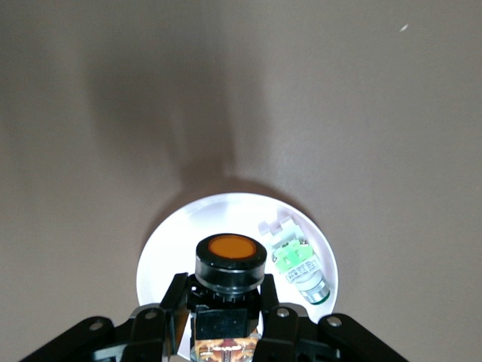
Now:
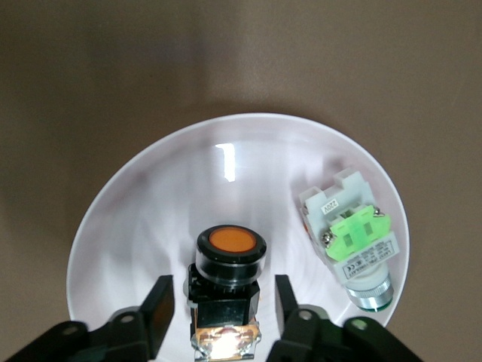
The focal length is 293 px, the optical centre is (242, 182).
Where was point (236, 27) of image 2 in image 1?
[213, 147]
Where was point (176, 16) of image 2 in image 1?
[182, 147]
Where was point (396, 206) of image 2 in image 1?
[321, 238]
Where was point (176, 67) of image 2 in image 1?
[185, 171]
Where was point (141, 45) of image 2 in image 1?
[166, 163]
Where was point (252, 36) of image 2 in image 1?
[223, 150]
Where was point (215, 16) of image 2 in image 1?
[202, 143]
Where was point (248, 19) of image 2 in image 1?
[220, 142]
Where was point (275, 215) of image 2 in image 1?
hidden
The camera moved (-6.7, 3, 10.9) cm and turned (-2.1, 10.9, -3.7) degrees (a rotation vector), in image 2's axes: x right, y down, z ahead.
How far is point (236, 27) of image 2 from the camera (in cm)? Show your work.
Match in image 1: (213, 147)
Lens distortion: small
Corrected for the turn = (213, 147) rotated by (2.1, -10.9, 3.7) degrees = (157, 131)
Parallax in y = 131 − 27 = 104 px
Pixels from centre = 131 − 182 = -51 px
Depth = (focal length × move down − pixels from centre × move ahead) / parallax = (293 × 3 − (-51) × 10.9) / 104 = (879 − (-555.9)) / 104 = 1434.9 / 104 = 13.8 cm
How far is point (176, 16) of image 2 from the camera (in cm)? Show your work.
Match in image 1: (182, 147)
Lens distortion: small
Corrected for the turn = (182, 147) rotated by (2.1, -10.9, 3.7) degrees = (123, 128)
Parallax in y = 128 − 16 = 112 px
Pixels from centre = 128 − 182 = -54 px
Depth = (focal length × move down − pixels from centre × move ahead) / parallax = (293 × 3 − (-54) × 10.9) / 112 = (879 − (-588.6)) / 112 = 1467.6 / 112 = 13.1 cm
